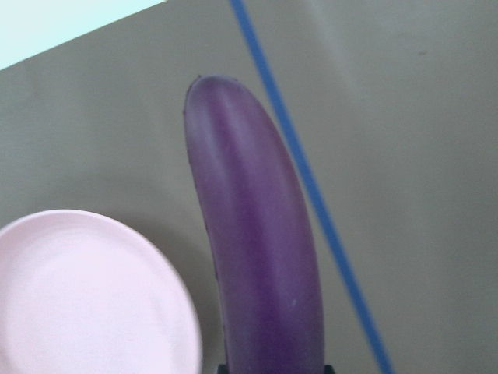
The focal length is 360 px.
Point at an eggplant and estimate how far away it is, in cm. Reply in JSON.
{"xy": [251, 200], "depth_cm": 12.1}
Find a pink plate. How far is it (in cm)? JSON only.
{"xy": [94, 301], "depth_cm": 30.1}
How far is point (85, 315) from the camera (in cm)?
30.2
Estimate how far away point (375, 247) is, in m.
0.282
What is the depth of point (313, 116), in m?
0.287
